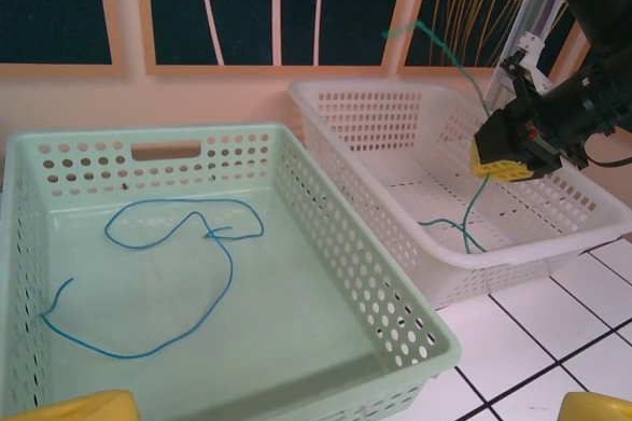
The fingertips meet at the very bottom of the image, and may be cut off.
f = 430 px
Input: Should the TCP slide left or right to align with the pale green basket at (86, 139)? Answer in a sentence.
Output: The lateral correction needed for the pale green basket at (86, 139) is to the left.
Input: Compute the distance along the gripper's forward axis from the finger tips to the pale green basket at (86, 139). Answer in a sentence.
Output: Ignoring sideways offset, the pale green basket at (86, 139) is ahead of the fingertips along the approach axis by 328 millimeters.
